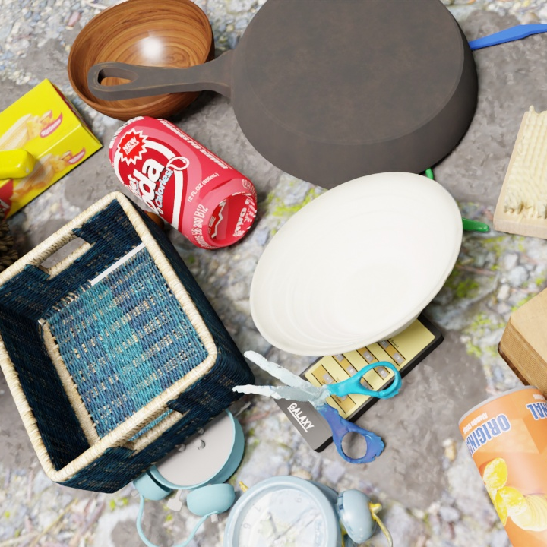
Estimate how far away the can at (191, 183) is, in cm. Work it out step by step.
Edge pixels: (117, 131), (247, 231)
True size across the line of sight ~ 15.0 cm
Apparent size = sqrt((247 - 117)**2 + (231 - 131)**2) = 164 px
Focal length ~ 700 px
Distance = focal length * true size / apparent size = 700 * 15.0 / 164 = 64.0 cm
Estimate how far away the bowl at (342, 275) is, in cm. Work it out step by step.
Edge pixels: (256, 263), (454, 263)
True size across the line of sight ~ 15.5 cm
Apparent size = 454 - 256 = 198 px
Distance = focal length * true size / apparent size = 700 * 15.5 / 198 = 54.8 cm
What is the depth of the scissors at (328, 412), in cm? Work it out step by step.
Edge pixels: (234, 387), (401, 387)
True size across the line of sight ~ 12.1 cm
Apparent size = 401 - 234 = 167 px
Distance = focal length * true size / apparent size = 700 * 12.1 / 167 = 50.7 cm
